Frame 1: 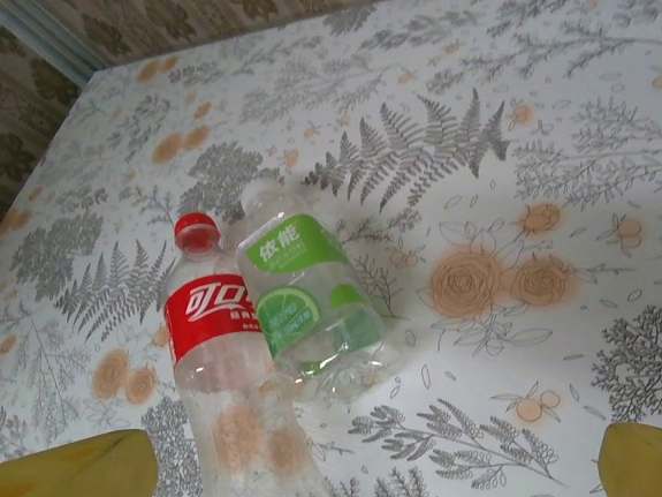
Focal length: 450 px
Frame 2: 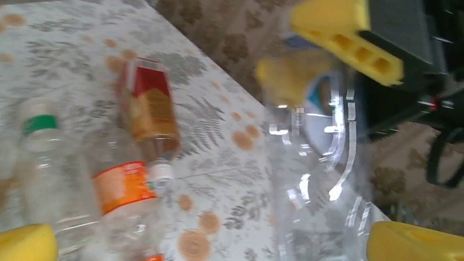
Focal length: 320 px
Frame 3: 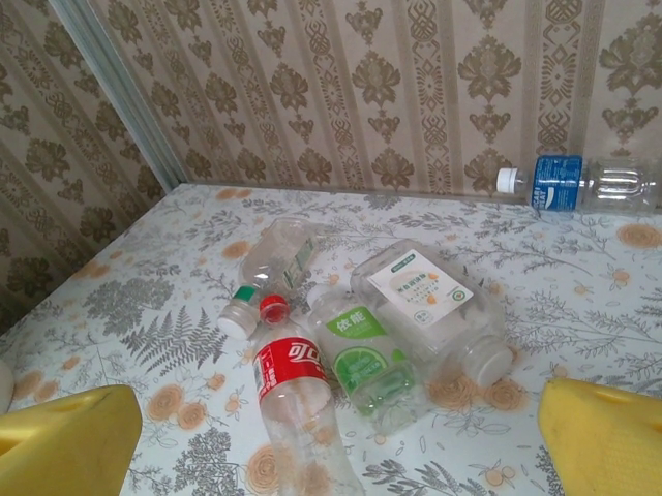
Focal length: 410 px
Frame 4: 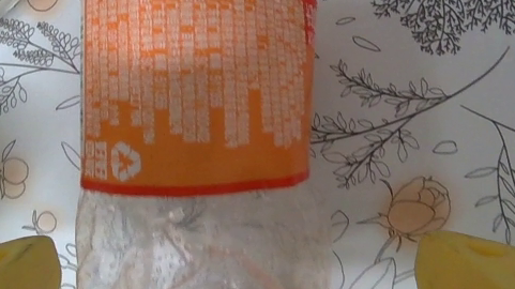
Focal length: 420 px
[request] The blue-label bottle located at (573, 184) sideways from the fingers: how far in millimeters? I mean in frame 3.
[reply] 263 millimetres right.
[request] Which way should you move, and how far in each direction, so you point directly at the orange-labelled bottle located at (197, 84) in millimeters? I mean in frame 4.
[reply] 7 millimetres left, then 42 millimetres up.
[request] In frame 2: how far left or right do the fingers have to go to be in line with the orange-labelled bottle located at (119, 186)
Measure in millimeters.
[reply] 87 millimetres left.
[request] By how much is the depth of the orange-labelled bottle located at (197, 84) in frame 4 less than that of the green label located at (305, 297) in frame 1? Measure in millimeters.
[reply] 156 millimetres.
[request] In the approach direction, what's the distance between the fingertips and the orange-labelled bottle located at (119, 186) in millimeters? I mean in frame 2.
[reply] 179 millimetres.
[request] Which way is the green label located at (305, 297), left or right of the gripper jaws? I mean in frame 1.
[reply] Left.
